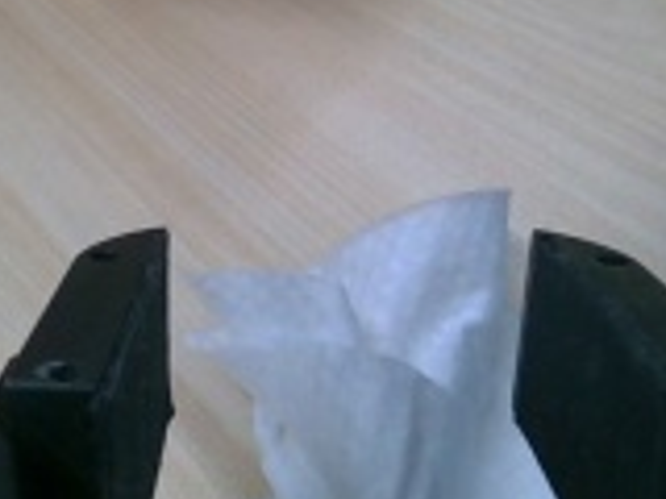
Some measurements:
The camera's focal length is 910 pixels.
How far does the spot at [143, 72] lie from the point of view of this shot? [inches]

Around 8.3 in

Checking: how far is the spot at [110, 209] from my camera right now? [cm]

Around 18.9 cm

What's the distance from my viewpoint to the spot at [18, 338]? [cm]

Around 17.3 cm

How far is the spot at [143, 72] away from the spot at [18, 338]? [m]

Around 0.073 m

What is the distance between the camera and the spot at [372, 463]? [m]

Around 0.128 m

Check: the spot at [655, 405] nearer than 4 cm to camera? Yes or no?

No

